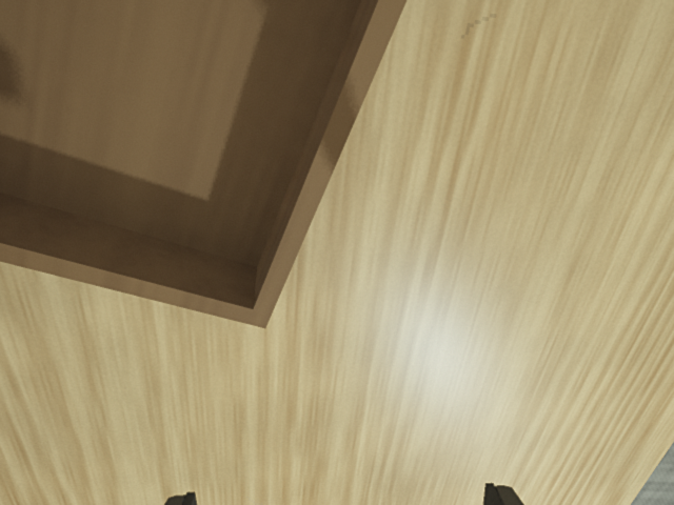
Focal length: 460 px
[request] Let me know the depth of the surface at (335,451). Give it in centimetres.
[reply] The surface at (335,451) sits about 16.3 centimetres away.
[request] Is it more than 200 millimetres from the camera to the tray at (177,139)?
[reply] No.
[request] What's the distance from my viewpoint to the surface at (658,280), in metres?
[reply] The camera is 0.138 metres from the surface at (658,280).
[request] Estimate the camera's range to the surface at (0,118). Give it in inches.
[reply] It's 3.7 inches away.
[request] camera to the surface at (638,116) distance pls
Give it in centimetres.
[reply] Close to 11.1 centimetres.
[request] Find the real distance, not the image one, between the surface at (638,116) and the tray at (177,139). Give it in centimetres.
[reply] It's about 10.8 centimetres.
